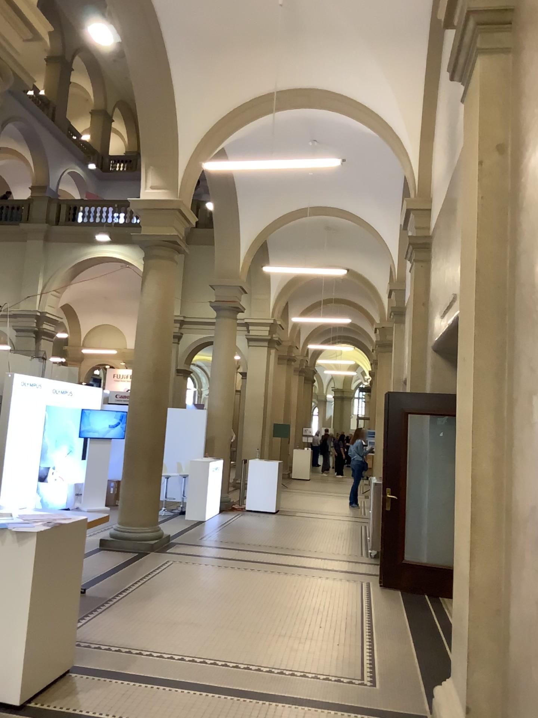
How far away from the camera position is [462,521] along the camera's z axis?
10.8 ft

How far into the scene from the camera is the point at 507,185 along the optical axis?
3350 millimetres

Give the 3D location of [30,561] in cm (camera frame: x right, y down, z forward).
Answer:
(-140, 119, 349)

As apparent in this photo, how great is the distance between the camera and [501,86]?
11.1 feet

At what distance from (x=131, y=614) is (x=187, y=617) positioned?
463 millimetres

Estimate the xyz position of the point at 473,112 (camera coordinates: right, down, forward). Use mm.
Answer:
(1164, -1400, 3410)

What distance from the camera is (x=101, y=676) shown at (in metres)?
3.90

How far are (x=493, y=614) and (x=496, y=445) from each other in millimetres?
848

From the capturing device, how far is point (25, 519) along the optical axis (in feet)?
12.3

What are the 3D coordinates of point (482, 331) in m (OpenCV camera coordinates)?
(1.17, -0.14, 3.29)

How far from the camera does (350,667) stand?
417 cm

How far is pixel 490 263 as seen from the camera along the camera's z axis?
3.33 meters

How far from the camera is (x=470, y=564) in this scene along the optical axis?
10.4 feet

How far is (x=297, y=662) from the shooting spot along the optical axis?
13.9 feet
